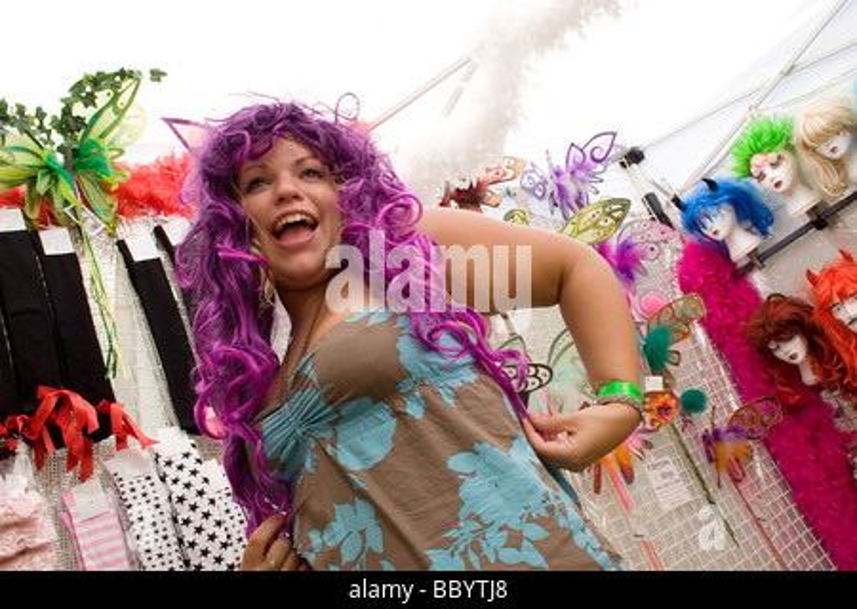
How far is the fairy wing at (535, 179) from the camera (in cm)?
301.6
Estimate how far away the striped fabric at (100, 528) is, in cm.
183.4
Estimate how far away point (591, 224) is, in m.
2.613
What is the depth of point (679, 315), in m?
2.795
